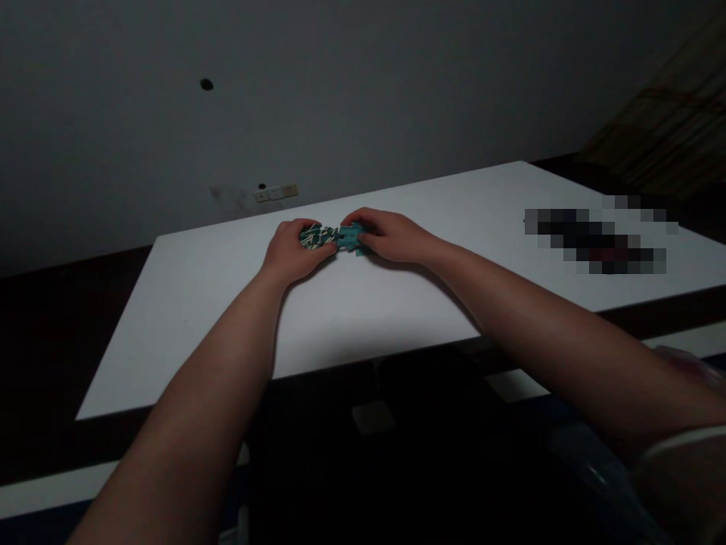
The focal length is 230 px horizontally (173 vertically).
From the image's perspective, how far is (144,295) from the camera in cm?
35.8

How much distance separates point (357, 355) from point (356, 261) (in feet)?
0.630

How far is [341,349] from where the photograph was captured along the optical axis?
0.992 ft

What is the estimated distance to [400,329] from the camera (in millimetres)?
320

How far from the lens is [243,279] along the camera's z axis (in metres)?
0.364

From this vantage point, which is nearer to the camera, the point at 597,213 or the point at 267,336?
the point at 267,336

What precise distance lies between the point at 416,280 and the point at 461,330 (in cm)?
10.6

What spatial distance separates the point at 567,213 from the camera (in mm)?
410

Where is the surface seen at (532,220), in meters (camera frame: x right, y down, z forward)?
(0.278, -0.116, 0.440)

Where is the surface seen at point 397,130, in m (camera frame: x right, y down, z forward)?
(0.170, -0.958, 1.216)

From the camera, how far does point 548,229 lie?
429 millimetres

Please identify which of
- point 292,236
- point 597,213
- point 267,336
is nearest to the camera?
point 267,336

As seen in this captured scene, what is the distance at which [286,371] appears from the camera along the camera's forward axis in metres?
0.288

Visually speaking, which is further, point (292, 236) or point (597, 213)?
point (597, 213)

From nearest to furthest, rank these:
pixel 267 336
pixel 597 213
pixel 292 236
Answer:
1. pixel 267 336
2. pixel 292 236
3. pixel 597 213

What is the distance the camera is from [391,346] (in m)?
0.310

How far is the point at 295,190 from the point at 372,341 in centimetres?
119.3

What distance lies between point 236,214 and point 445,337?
1.325 m

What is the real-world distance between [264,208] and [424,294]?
118.0cm

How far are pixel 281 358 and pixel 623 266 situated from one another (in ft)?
1.582

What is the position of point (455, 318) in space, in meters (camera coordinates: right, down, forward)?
(0.118, 0.079, 0.330)

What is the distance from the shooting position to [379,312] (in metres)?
0.336
